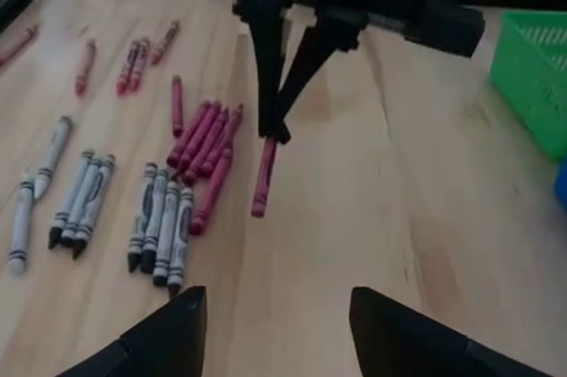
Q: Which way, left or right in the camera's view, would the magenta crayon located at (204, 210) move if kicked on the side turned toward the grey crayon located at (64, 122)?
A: right
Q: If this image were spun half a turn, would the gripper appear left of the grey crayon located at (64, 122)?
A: yes
